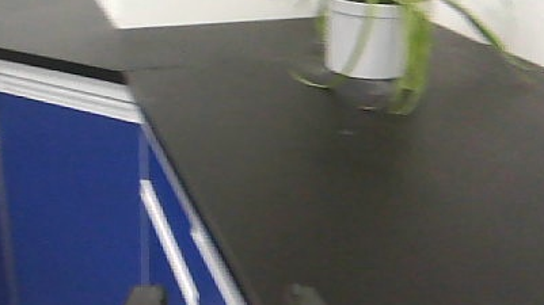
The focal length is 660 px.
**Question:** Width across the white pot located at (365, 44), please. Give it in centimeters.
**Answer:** About 13.1 cm

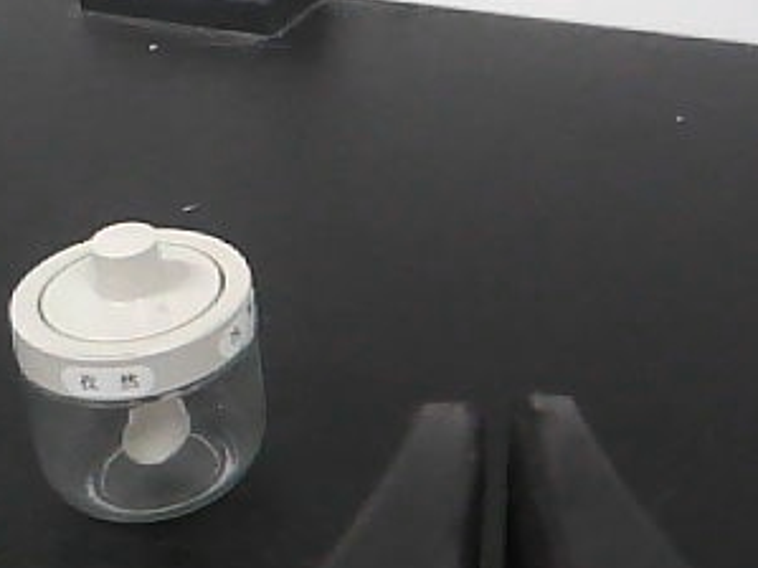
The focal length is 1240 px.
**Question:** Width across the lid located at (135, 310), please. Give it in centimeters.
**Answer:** About 8.0 cm

